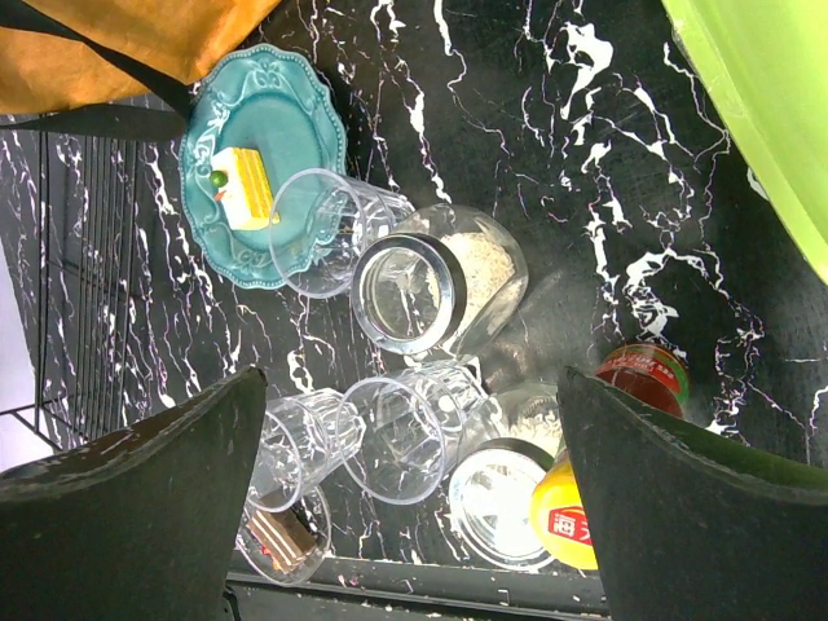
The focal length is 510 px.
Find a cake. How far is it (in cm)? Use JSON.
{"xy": [239, 180], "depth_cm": 42.1}
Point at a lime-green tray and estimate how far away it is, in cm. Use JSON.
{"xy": [757, 52], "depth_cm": 26.9}
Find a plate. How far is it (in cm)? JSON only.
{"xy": [263, 100], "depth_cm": 44.1}
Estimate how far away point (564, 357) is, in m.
0.348
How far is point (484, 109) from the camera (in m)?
0.354
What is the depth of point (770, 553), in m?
0.061
